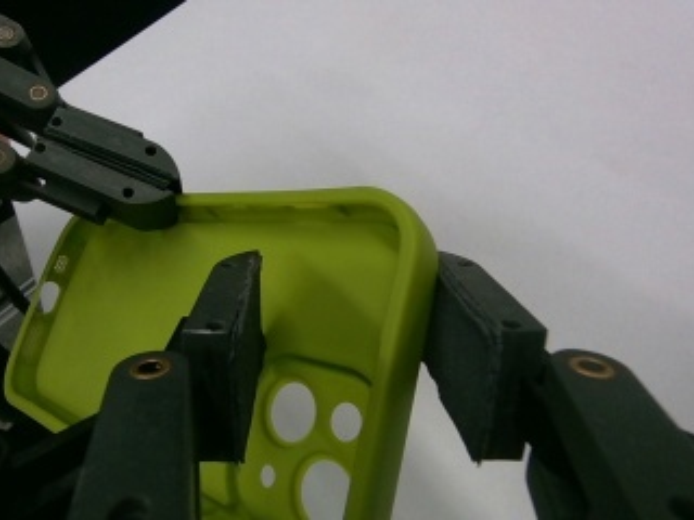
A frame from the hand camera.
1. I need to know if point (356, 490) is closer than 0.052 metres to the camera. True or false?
False
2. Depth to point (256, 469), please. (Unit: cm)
About 10 centimetres
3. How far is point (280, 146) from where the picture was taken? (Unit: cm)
About 30 centimetres
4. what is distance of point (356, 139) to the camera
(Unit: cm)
About 29 centimetres
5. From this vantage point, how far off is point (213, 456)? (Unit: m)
About 0.07 metres
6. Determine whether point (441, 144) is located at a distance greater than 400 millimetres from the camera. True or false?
False
